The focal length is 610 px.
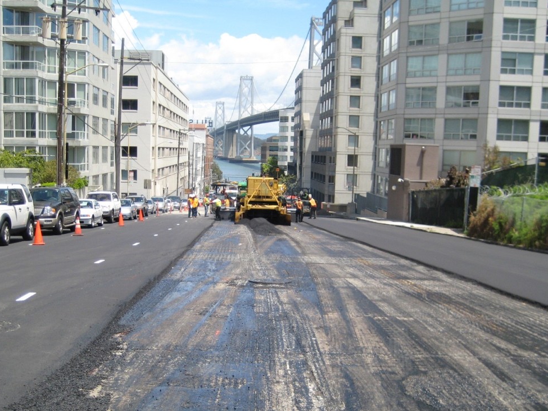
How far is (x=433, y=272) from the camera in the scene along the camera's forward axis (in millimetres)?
14185

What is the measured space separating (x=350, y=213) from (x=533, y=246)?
42.6 meters

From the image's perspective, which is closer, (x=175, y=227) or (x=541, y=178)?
(x=175, y=227)

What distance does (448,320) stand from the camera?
9140mm

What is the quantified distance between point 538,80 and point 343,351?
45.4 meters

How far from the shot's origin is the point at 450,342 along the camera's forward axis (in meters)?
7.90

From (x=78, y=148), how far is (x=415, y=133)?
29.7 m

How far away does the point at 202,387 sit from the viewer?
6.02 meters

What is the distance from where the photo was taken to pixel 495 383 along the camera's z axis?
6360mm

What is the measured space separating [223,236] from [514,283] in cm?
1252

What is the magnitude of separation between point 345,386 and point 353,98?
232 feet

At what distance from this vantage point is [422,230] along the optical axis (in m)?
31.3

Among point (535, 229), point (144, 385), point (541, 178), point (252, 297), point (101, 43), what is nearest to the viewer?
point (144, 385)

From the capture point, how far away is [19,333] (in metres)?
7.83

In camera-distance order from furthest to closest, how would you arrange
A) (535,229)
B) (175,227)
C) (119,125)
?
(119,125) > (175,227) > (535,229)

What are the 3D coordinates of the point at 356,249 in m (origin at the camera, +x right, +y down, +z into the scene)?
(2.55, 1.37, 18.81)

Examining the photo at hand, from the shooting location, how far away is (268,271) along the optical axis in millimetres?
13776

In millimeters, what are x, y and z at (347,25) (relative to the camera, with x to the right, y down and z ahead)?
(9462, -23232, 78397)

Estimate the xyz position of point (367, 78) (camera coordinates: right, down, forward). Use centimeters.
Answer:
(1133, -1545, 7414)

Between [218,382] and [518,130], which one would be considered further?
[518,130]

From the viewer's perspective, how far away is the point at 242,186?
1631 inches

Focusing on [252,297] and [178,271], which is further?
[178,271]

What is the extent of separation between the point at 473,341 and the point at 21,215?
1636cm
